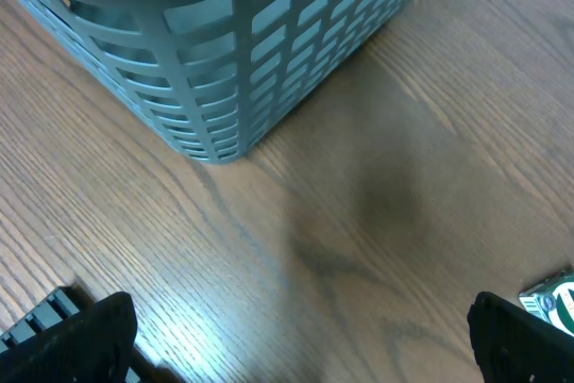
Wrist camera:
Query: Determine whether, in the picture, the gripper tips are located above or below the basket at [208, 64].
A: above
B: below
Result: B
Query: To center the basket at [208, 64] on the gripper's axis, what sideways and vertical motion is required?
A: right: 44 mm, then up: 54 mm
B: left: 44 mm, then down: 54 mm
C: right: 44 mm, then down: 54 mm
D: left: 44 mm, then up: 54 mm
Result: D
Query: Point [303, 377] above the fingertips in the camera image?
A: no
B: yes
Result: A
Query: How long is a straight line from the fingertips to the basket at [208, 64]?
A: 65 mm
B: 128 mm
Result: B
